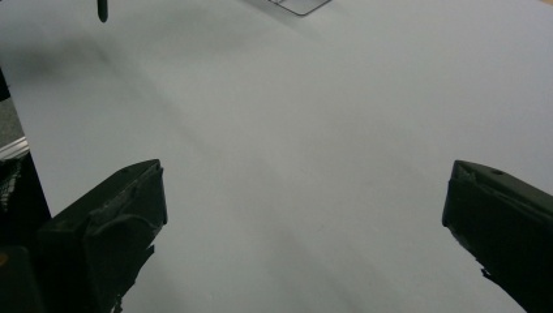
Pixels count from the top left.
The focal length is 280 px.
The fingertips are 8.6 cm off the table.
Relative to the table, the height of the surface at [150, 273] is 0.0 cm.
